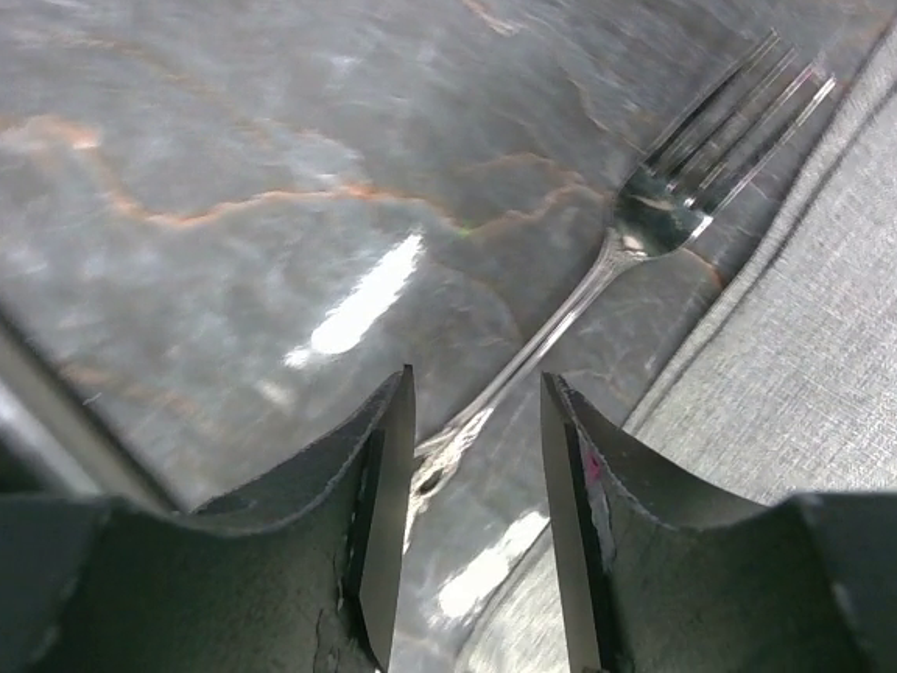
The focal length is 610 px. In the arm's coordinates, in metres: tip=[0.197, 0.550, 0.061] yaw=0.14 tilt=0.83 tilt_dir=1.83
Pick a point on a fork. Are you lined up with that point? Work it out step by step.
Fork: at (659, 212)
Spot straight below the gripper: (494, 361)
Error right in the image: about 0.049 m
Error up in the image: about 0.046 m
Image right, in the arm's axes = (cos(yaw), sin(yaw)) = (cos(0.14), sin(0.14)) = (0.990, 0.140)
Image up, in the arm's axes = (-sin(yaw), cos(yaw)) = (-0.140, 0.990)
Move = error right * image right + error up * image up = 0.049 * (0.990, 0.140) + 0.046 * (-0.140, 0.990) = (0.042, 0.052) m
Goal = tip + move = (0.197, 0.550) + (0.042, 0.052) = (0.239, 0.602) m
Distance to move = sqrt(0.042^2 + 0.052^2) = 0.067 m
Lined up (within 0.02 m)? 0.067 >= 0.02, so no
